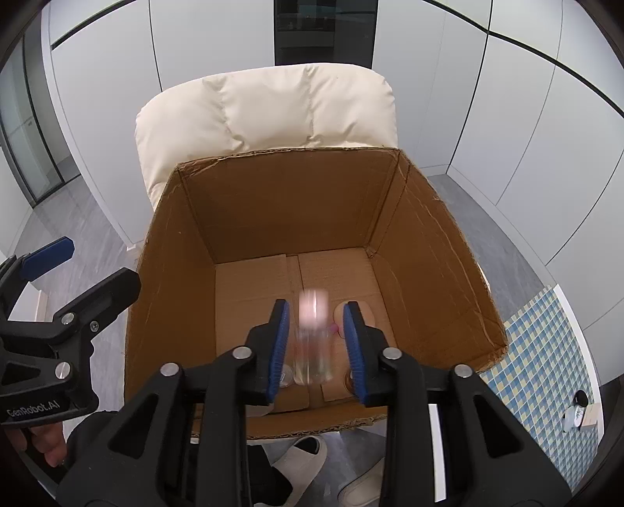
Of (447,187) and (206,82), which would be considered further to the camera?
(447,187)

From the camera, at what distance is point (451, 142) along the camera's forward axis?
119.7 cm

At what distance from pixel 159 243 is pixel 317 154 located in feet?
0.67

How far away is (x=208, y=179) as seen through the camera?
10.68 inches

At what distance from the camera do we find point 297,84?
0.38m

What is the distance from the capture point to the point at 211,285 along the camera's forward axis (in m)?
0.37

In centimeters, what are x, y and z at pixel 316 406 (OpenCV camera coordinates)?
(0.5, 22.2, 27.8)

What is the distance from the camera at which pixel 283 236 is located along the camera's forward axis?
1.267 ft

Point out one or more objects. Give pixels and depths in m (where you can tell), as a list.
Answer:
- cream padded armchair (265, 113): 0.387 m
- pale pink cap (314, 309)
- open brown cardboard box (187, 242): 0.285 m

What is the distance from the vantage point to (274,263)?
41.5 centimetres

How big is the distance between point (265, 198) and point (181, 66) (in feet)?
1.98

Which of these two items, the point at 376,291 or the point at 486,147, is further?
the point at 486,147

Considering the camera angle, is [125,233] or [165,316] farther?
[125,233]

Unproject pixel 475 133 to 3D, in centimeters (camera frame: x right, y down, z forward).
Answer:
(95.3, -66.1, 106.2)

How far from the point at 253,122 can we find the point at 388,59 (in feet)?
2.36

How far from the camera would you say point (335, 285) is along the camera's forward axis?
40.1 centimetres

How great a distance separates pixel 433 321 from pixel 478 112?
1.37 meters

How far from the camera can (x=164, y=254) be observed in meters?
0.21
